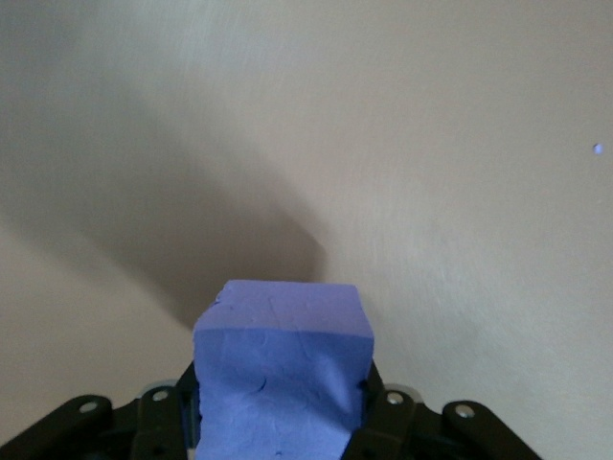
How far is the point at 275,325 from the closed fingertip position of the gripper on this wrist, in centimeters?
5.2

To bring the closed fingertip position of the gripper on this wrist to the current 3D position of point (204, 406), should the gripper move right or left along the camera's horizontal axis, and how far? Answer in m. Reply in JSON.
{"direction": "left", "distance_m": 0.025}

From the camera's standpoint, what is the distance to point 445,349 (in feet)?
0.72

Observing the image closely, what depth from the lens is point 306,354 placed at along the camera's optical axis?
12.1 cm

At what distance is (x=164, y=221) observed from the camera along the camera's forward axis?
0.19 meters

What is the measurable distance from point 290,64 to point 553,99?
135 mm

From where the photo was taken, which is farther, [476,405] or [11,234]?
[11,234]

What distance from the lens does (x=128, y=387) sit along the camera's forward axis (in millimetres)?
212

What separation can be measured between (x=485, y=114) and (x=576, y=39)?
0.06 meters

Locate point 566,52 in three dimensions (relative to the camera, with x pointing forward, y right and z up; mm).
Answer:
(184, 129, 91)

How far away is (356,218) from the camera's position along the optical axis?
0.647 ft

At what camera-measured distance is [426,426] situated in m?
0.11

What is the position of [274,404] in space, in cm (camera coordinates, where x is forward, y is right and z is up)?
(12.3, -1.2, -5.7)

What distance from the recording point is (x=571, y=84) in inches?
7.39

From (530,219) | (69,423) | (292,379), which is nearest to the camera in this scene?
(69,423)

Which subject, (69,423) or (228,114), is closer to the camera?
(69,423)

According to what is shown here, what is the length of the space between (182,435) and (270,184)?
4.96 inches

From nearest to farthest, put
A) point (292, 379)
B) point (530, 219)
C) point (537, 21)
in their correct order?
point (292, 379) < point (537, 21) < point (530, 219)

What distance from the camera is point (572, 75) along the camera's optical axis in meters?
0.19

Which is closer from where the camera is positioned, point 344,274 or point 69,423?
point 69,423

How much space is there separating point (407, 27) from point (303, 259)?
126 mm

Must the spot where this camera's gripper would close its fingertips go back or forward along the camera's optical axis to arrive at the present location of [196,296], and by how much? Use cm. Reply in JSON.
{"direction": "forward", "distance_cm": 3.7}

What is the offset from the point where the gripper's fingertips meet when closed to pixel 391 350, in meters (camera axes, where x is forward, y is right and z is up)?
(0.052, 0.058, -0.006)

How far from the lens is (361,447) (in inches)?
3.37

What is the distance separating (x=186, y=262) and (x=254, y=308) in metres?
0.08

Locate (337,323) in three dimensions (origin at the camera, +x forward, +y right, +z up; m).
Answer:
(0.129, 0.010, -0.031)

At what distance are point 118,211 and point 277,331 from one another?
0.12m
